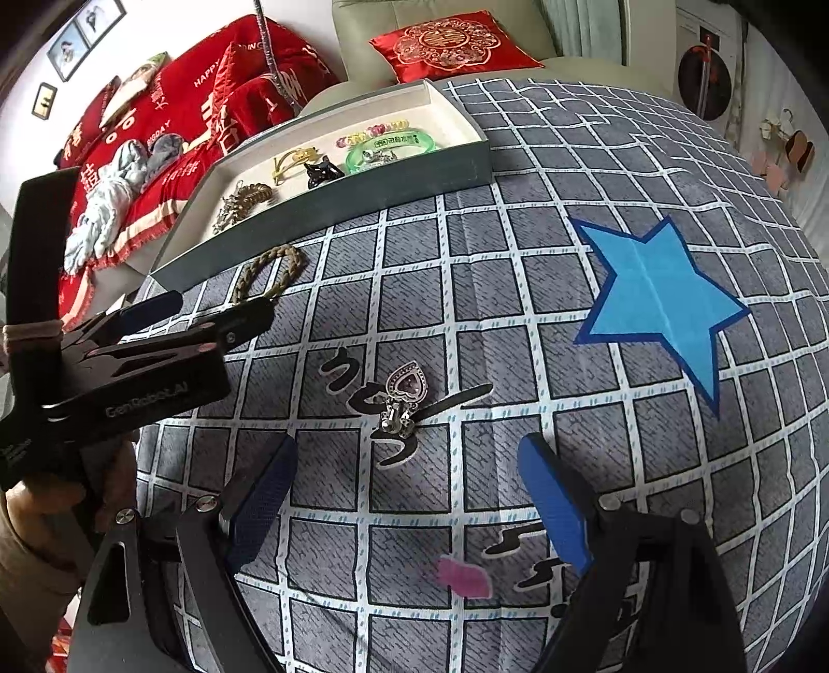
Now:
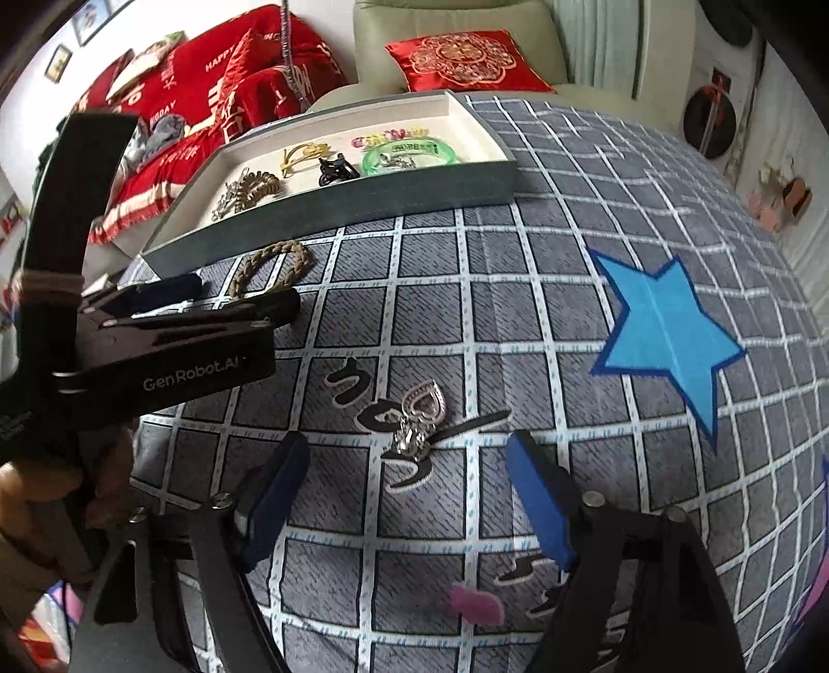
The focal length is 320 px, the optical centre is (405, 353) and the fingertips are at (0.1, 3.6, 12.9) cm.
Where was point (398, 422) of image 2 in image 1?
[385, 403]
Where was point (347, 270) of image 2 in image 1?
[336, 266]
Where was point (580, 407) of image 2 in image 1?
[564, 377]
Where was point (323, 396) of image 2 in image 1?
[318, 385]
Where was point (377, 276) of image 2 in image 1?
[364, 268]
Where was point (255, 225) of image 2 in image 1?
[251, 235]
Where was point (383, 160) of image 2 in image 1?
[366, 157]
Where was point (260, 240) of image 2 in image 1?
[258, 247]
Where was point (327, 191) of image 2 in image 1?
[313, 194]
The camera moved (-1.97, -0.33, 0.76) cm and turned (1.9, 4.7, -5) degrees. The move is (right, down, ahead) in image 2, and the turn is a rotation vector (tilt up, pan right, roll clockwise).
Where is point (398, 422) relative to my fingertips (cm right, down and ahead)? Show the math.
Same point in image 1: (385, 403)
Lens distortion: small
Corrected for the turn = (385, 403) rotated by (-1.9, -4.7, 5) degrees = (353, 411)
Disparity in x = 353 - 398 = -45 px
Pixels from centre = 353 - 405 = -52 px
Depth = (focal length · move right - pixels from centre · move ahead) / disparity = (320 · (-1.97) - (-52) · 0.76) / (-45) = (-630.4 - (-39.52)) / (-45) = -590.88 / (-45) = 13.1 cm
Right of the camera = (x - centre x) · depth / focal length = (398 - 405) · 13.1 / 320 = -0.3 cm
Down from the camera = (y - centre y) · depth / focal length = (422 - 353) · 13.1 / 320 = 2.8 cm
Offset = (right, down, depth) - fingertips = (-0.3, 2.8, 13.1) - (0.1, 3.6, 12.9) = (-0.4, -0.8, 0.2) cm
Between the fingers? yes
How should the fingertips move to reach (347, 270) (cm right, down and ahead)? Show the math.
Same point in image 1: (336, 266)
Lens distortion: small
Corrected for the turn = (336, 266) rotated by (-1.9, -4.7, 5) degrees = (316, 269)
Disparity in x = 316 - 347 = -31 px
Pixels from centre = 316 - 405 = -89 px
Depth = (focal length · move right - pixels from centre · move ahead) / disparity = (320 · (-1.97) - (-89) · 0.76) / (-31) = (-630.4 - (-67.64)) / (-31) = -562.76 / (-31) = 18.2 cm
Right of the camera ≈ -3.4 cm
Down from the camera ≈ -4.9 cm
Offset = (right, down, depth) - fingertips = (-3.4, -4.9, 18.2) - (0.1, 3.6, 12.9) = (-3.5, -8.5, 5.3) cm
Between the fingers? no
